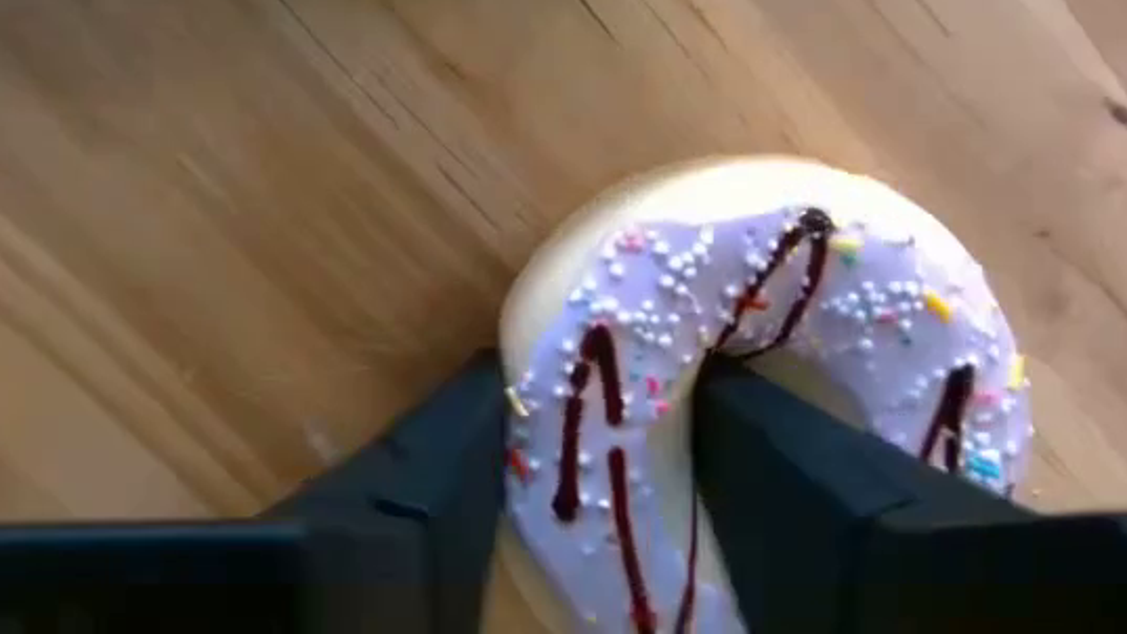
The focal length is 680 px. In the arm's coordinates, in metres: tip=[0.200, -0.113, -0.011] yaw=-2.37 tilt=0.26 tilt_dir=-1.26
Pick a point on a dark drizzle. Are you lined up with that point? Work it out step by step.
Dark drizzle: at (760, 351)
Going straight down, the gripper lands at: (606, 374)
Gap right in the picture ≈ 0.018 m
Gap up in the picture ≈ 0.008 m
Picture right, in the arm's axes = (cos(yaw), sin(yaw)) = (cos(-2.37), sin(-2.37)) = (-0.717, -0.697)
Picture up, in the arm's axes = (-sin(yaw), cos(yaw)) = (0.697, -0.717)
Move = gap right * picture right + gap up * picture up = 0.018 * (-0.717, -0.697) + 0.008 * (0.697, -0.717) = (-0.007, -0.018) m
Target = tip + move = (0.200, -0.113) + (-0.007, -0.018) = (0.193, -0.131) m
Length of the move = sqrt((-0.007)^2 + (-0.018)^2) = 0.019 m
Lined up (within 0.02 m)? 0.019 < 0.02, so yes
